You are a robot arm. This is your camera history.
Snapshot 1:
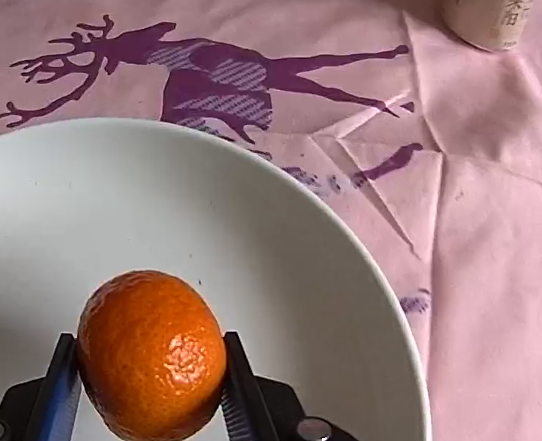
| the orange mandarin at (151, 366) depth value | 4 in. |
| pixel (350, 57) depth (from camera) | 10 in. |
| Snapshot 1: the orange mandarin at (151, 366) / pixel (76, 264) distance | 4 in. |
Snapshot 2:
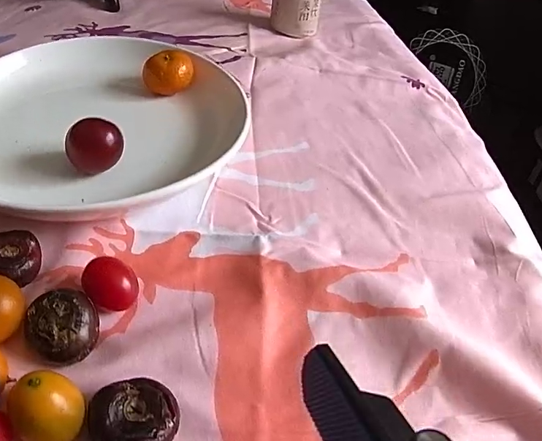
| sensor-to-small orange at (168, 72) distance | 14 in. |
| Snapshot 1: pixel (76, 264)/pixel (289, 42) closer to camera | Pixel (76, 264). |
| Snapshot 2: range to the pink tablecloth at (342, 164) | 14 in. |
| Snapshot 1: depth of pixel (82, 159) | 7 in. |
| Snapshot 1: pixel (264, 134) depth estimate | 8 in. |
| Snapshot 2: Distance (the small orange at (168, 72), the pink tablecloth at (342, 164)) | 6 in. |
